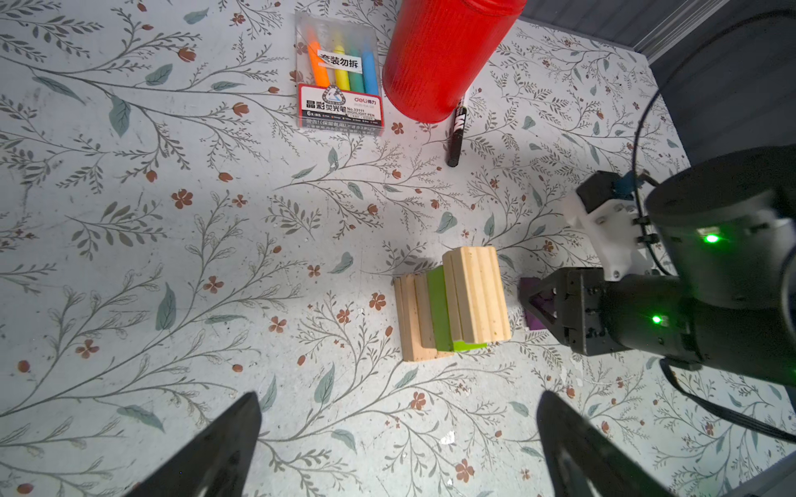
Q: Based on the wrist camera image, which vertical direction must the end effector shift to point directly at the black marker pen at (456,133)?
Up
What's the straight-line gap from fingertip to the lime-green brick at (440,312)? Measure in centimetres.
12.8 cm
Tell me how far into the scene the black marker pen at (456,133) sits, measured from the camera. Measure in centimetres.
35.5 cm
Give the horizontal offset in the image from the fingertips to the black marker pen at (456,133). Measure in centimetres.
Right: 7.8 cm
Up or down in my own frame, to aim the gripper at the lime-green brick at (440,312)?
Down
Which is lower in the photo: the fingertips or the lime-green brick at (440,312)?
The fingertips
